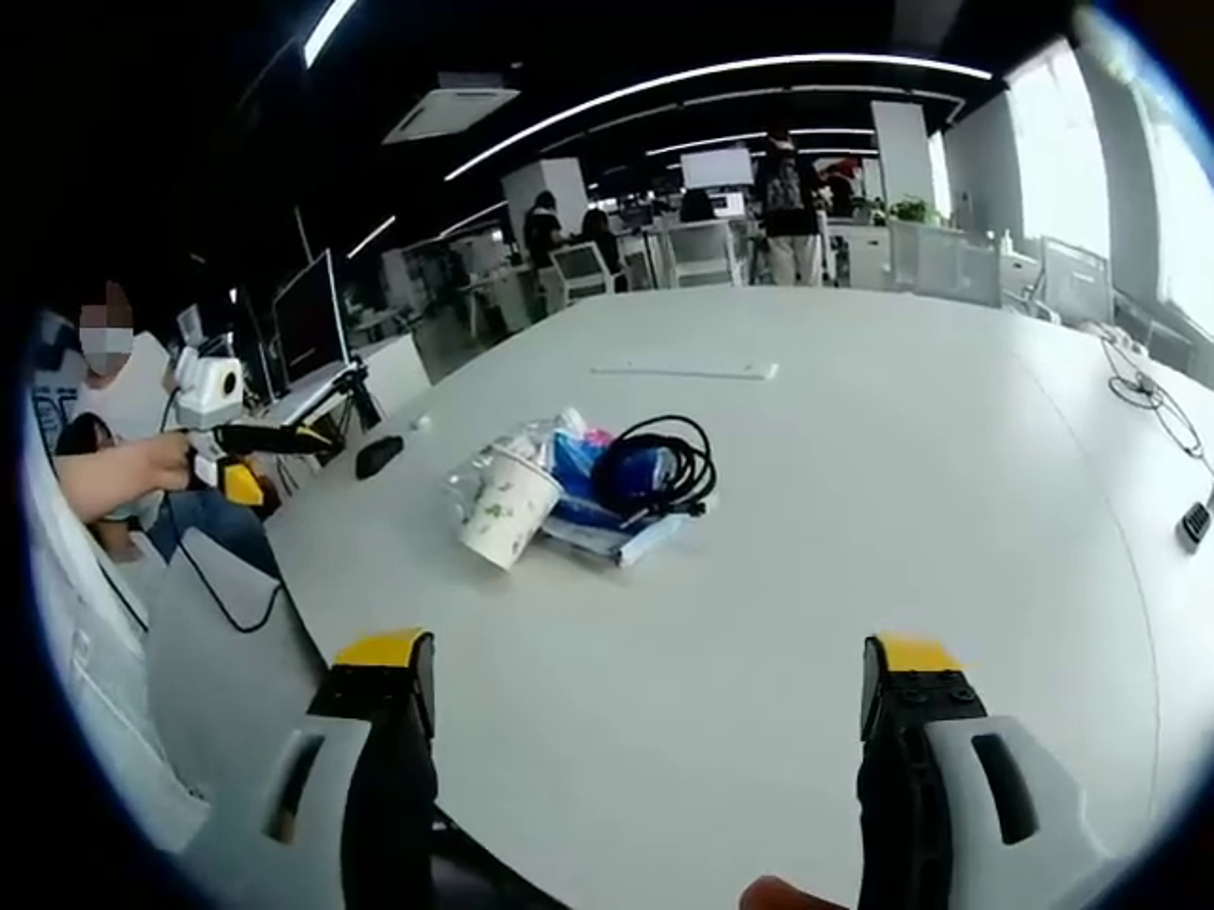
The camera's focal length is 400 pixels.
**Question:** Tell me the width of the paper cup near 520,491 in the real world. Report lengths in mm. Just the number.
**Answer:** 53

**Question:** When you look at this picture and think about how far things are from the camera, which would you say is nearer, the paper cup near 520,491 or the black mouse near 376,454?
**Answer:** paper cup

